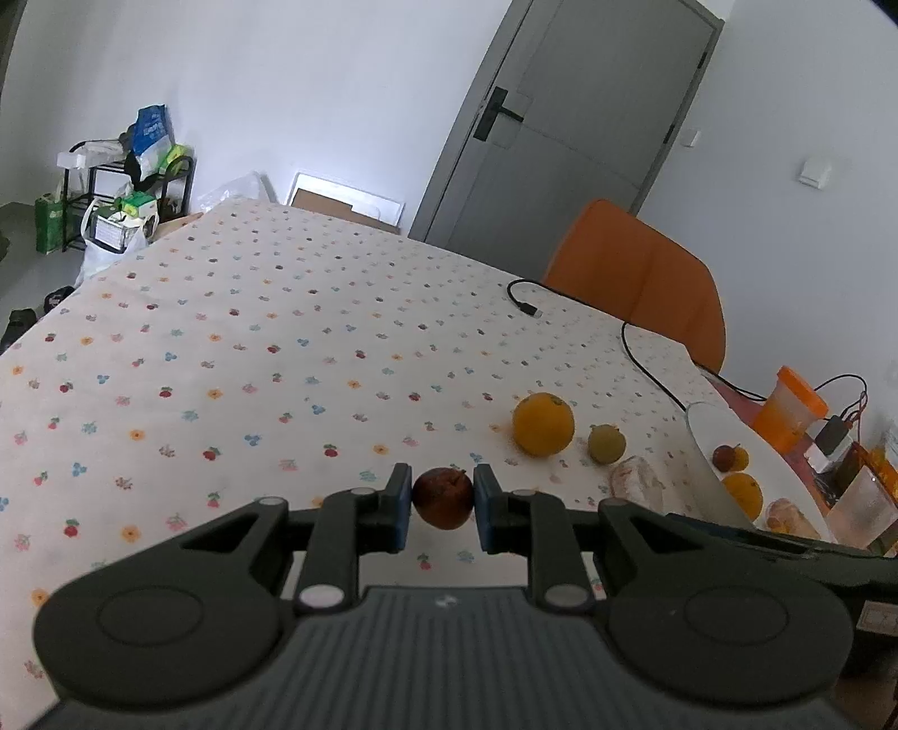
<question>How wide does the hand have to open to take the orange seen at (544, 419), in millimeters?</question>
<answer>It measures about 38 mm.</answer>
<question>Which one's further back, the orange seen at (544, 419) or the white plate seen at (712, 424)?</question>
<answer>The white plate, I'd say.</answer>
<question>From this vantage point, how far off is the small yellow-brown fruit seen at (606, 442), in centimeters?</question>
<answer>Roughly 26.4 cm from the viewpoint.</answer>
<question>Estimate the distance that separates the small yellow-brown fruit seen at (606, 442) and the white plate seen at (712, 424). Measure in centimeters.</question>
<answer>Just about 17.3 cm.</answer>
